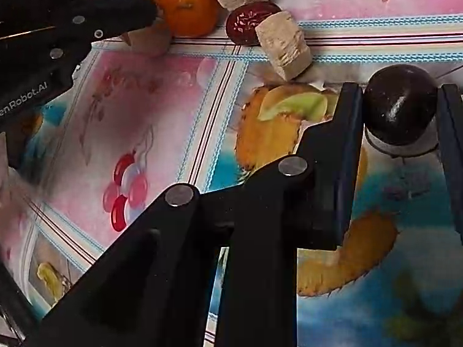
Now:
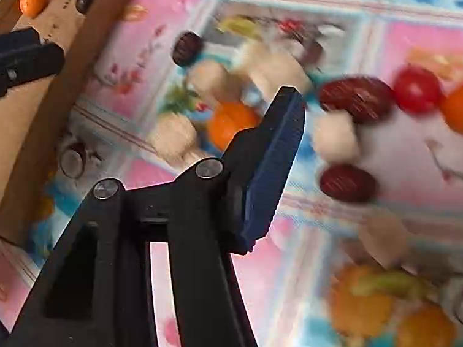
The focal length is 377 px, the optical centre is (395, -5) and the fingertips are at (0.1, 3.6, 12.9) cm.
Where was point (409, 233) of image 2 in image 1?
[316, 47]
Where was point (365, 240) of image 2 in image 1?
[272, 61]
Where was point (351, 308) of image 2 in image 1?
[256, 136]
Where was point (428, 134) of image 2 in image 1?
out of view
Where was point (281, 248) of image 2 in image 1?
[203, 87]
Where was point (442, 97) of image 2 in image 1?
out of view
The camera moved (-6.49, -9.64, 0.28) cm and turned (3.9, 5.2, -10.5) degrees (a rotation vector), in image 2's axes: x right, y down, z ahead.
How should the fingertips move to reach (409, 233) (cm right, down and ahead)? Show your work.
In image 1: (316, 47)
Lens distortion: too large to triangulate
Depth by eye ≈ 17.0 cm
Right of the camera ≈ 0.7 cm
Down from the camera ≈ 12.5 cm
From the fingertips = (right, down, depth) - fingertips = (0.7, 12.5, 17.0) - (0.1, 3.6, 12.9) = (0.6, 8.9, 4.1) cm
Would closing now pinch that exact spot? no
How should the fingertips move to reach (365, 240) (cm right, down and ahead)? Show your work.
In image 1: (272, 61)
Lens distortion: too large to triangulate
Depth by eye ≈ 15.2 cm
Right of the camera ≈ -1.4 cm
Down from the camera ≈ 11.7 cm
From the fingertips = (right, down, depth) - fingertips = (-1.4, 11.7, 15.2) - (0.1, 3.6, 12.9) = (-1.5, 8.1, 2.3) cm
Would closing now pinch that exact spot? no
